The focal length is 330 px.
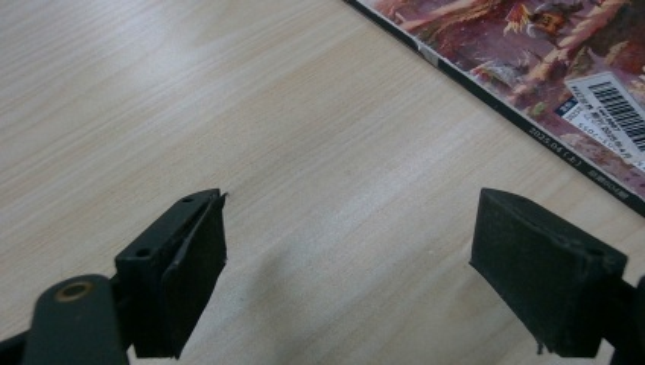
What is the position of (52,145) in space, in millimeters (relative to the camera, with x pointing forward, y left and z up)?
(156, 129, 18)

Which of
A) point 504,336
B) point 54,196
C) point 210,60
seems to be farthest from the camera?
point 210,60

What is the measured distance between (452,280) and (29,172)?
7.33 inches

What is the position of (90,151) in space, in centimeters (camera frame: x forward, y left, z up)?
(15.2, 10.8, 1.5)

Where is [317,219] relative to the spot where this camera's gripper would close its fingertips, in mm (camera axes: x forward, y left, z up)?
(12, 12, -7)

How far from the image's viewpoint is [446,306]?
0.11m

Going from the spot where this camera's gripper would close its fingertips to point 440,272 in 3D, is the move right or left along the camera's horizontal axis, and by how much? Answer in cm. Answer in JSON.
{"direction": "right", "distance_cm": 3.0}

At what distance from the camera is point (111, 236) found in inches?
5.17

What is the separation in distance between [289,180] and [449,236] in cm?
6.4

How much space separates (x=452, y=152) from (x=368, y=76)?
0.175ft

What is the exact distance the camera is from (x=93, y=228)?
5.26 inches

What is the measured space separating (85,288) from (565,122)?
0.512 feet

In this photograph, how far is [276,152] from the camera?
5.55 inches

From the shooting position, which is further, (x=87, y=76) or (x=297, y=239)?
(x=87, y=76)

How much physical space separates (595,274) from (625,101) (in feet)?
0.35

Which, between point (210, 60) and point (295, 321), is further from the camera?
point (210, 60)

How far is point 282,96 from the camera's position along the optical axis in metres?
0.15

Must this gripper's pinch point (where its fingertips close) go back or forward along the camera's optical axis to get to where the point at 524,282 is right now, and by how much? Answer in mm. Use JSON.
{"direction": "back", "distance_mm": 40}

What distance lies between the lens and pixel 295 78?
15.9 centimetres

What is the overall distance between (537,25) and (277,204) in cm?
14.1

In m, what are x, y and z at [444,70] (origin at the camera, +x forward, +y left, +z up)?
(0.148, -0.055, 0.051)

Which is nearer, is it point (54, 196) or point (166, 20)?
point (54, 196)

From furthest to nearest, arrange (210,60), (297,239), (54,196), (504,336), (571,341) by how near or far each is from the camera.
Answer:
1. (210,60)
2. (54,196)
3. (297,239)
4. (504,336)
5. (571,341)

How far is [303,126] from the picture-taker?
0.15 meters

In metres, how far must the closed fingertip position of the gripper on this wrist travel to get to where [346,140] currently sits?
0.04

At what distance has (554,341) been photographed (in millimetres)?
65

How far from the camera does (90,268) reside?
0.414ft
